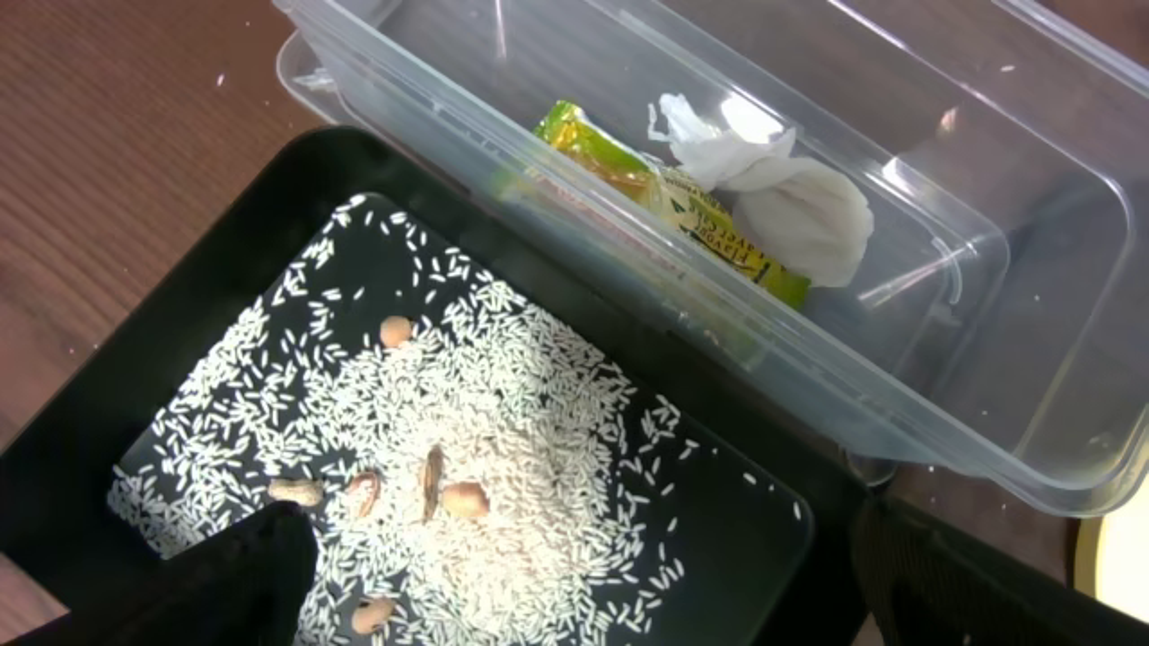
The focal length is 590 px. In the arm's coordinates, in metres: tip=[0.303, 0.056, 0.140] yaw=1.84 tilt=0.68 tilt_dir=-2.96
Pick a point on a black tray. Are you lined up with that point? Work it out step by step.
Black tray: at (69, 544)
Where the gripper would land if lowered vertically: (547, 485)
Gap right in the picture ≈ -0.172 m
Gap up in the picture ≈ -0.022 m
Picture right, in the arm's axes = (cos(yaw), sin(yaw)) = (cos(1.84), sin(1.84)) = (-0.266, 0.964)
Picture up, in the arm's axes = (-sin(yaw), cos(yaw)) = (-0.964, -0.266)
Move = gap right · picture right + gap up · picture up = -0.172 · (-0.266, 0.964) + (-0.022) · (-0.964, -0.266) = (0.067, -0.160) m
Target = tip + move = (0.303, 0.056) + (0.067, -0.160) = (0.370, -0.104) m
Length of the move = √(0.067² + (-0.160)²) = 0.173 m
Lined up (within 0.02 m)? 0.173 ≥ 0.02, so no
